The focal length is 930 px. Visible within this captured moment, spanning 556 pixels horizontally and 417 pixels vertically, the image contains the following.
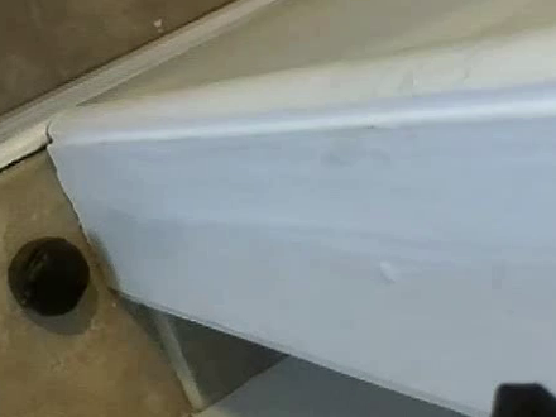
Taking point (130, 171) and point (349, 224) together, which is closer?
point (349, 224)

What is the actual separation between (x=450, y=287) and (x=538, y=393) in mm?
191

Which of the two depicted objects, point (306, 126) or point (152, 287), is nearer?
point (306, 126)

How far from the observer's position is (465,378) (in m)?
0.368

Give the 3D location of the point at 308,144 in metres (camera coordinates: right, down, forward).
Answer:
(0.011, -0.025, 0.381)

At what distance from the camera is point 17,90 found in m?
1.017

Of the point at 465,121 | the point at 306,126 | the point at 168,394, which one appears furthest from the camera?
the point at 168,394

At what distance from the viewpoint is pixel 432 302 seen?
1.190ft

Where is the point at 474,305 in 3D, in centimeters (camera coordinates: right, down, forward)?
(6.6, 3.4, 34.3)

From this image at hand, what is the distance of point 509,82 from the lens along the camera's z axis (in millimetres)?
288

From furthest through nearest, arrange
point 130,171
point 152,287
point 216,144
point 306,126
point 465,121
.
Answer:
point 152,287 > point 130,171 > point 216,144 > point 306,126 > point 465,121

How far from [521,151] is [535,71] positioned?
23mm

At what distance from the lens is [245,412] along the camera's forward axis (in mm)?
725

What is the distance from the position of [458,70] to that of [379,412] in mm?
394

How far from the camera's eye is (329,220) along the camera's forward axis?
39.6 centimetres

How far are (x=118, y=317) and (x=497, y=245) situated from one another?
45.2 cm

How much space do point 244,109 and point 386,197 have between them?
97 millimetres

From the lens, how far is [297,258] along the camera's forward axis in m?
0.435

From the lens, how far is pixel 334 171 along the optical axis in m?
0.375

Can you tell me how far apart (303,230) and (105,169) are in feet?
0.732

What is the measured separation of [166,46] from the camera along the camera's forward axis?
3.551ft

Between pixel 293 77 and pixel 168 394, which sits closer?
pixel 293 77

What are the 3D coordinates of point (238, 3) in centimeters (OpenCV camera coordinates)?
(-5.1, -24.4, 114.9)
